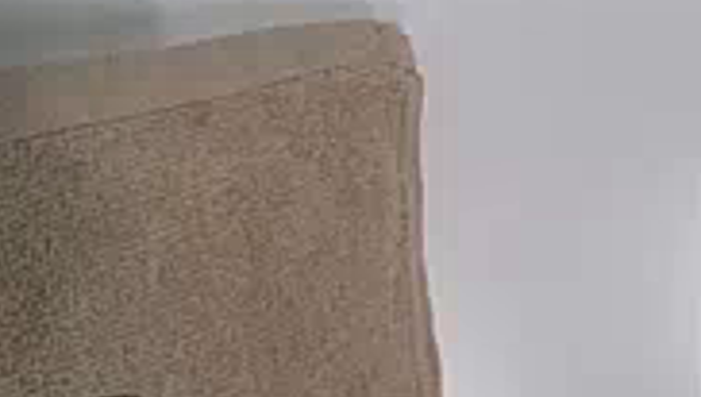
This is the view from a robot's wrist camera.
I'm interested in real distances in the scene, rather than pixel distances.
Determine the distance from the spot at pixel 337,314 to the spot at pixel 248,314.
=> approx. 3.2 centimetres
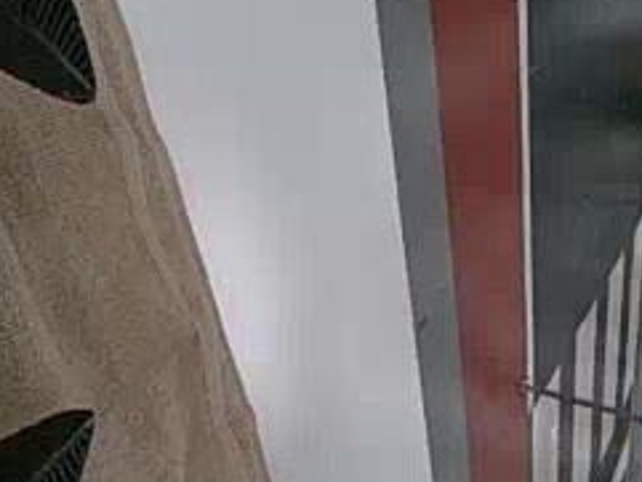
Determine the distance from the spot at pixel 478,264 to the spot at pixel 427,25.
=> approx. 115.4 centimetres
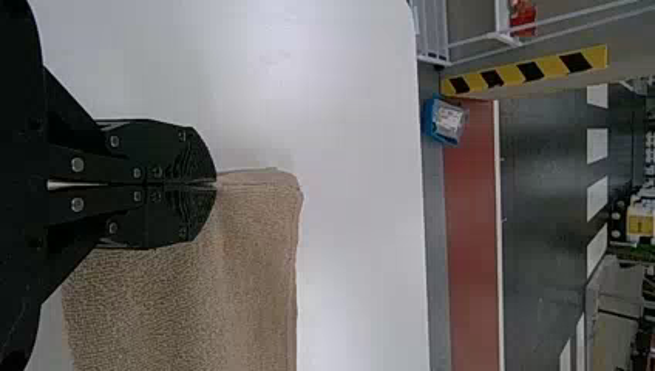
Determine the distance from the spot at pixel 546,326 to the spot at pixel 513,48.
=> approx. 355.2 centimetres
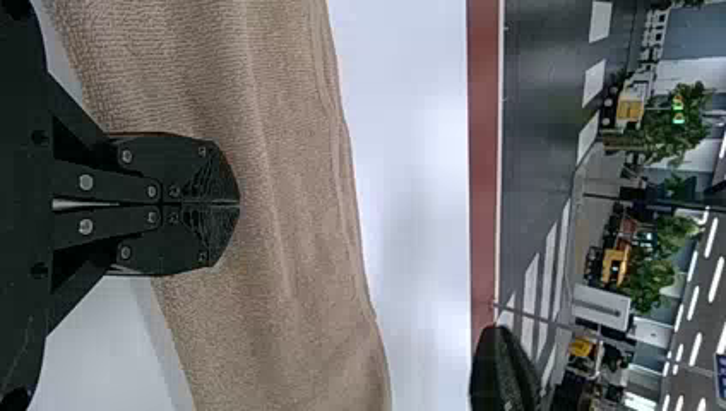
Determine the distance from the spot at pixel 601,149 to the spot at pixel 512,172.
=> approx. 530.0 centimetres
